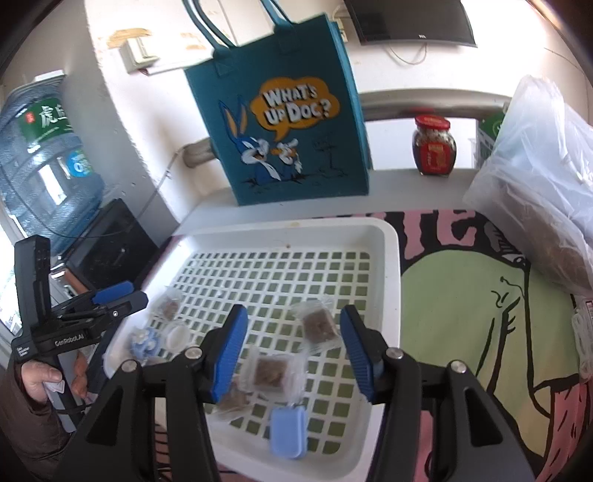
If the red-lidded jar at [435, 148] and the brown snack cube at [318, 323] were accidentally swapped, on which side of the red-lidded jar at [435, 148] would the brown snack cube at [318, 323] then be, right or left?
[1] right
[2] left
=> [1] right
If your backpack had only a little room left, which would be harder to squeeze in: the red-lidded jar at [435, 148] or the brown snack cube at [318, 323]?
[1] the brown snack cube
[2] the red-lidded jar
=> [2] the red-lidded jar
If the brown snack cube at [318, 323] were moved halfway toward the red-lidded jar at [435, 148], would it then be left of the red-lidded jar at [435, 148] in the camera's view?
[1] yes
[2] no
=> [1] yes
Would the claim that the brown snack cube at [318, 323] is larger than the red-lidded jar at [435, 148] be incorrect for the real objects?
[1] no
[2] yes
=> [2] yes
